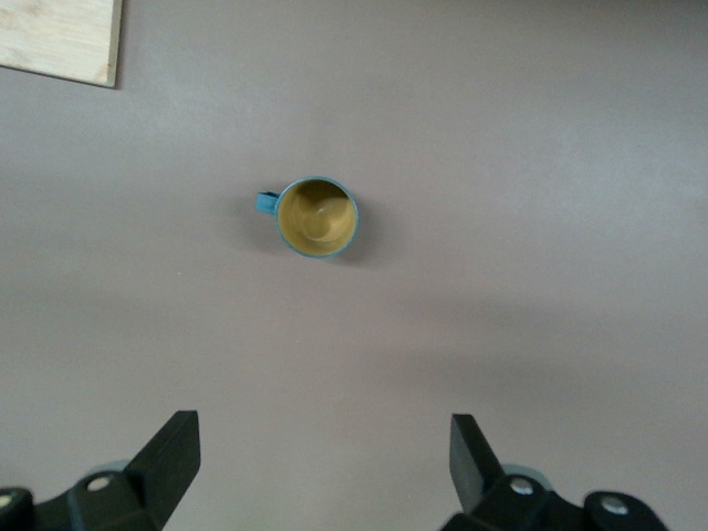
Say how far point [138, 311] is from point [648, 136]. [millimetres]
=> 659 mm
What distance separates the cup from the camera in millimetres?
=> 515 mm
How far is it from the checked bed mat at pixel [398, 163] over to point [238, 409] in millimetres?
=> I can't see the checked bed mat here.
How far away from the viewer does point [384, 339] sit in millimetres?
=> 548 mm
